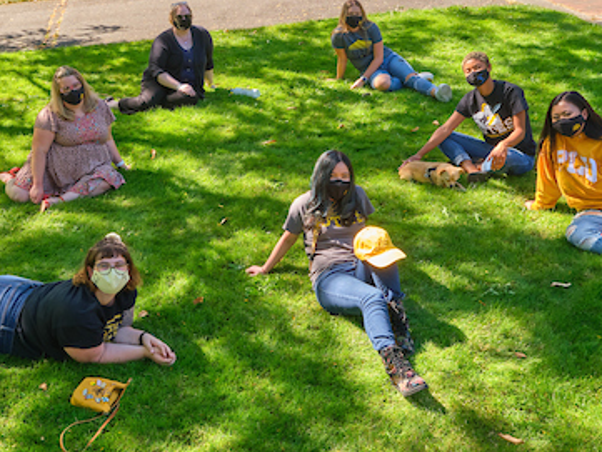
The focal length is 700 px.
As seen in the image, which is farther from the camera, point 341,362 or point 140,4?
point 140,4

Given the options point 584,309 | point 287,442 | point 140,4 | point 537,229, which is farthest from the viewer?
point 140,4

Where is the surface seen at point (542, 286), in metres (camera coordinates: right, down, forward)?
(1.99, 0.50, 5.84)

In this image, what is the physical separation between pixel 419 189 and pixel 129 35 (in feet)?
26.4

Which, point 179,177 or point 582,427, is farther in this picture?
point 179,177

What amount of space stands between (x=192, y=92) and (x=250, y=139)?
134 centimetres

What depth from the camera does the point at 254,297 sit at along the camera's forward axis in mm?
5820

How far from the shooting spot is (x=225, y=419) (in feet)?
14.9

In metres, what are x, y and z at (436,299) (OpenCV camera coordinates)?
(1.10, 0.60, 5.74)

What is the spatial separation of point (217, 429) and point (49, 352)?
4.56 ft

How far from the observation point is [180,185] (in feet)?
25.4

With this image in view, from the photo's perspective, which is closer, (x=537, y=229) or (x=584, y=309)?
(x=584, y=309)

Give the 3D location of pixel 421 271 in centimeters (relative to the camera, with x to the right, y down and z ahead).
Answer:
(104, 39, 614)

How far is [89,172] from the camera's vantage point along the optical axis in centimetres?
757

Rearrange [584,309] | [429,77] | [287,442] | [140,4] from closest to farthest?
[287,442]
[584,309]
[429,77]
[140,4]

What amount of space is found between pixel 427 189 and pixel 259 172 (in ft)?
6.20

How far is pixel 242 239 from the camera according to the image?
6.68 meters

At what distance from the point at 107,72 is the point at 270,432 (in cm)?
844

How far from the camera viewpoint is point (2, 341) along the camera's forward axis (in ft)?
16.1

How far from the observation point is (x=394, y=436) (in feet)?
14.4

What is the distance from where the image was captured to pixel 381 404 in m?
4.64

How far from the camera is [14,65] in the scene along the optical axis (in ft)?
38.9

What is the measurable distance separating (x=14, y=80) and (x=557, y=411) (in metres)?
9.78
